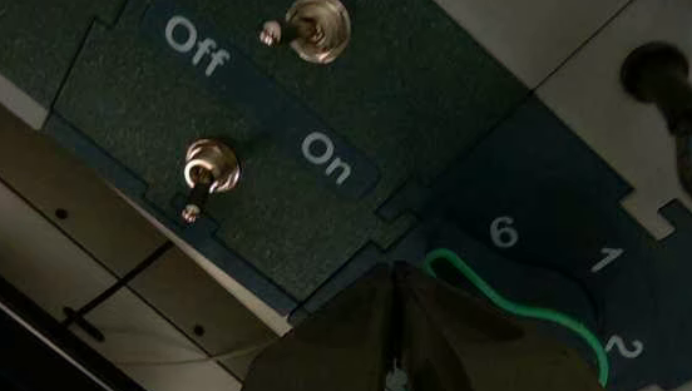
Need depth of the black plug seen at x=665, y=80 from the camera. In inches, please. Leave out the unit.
4.1
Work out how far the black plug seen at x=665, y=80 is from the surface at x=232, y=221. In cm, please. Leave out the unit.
12.3
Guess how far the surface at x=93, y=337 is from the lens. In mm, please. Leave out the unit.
464
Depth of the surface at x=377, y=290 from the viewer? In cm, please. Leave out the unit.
11.7
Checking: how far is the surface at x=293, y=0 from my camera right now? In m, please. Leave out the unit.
0.131
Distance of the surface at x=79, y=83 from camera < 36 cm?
yes
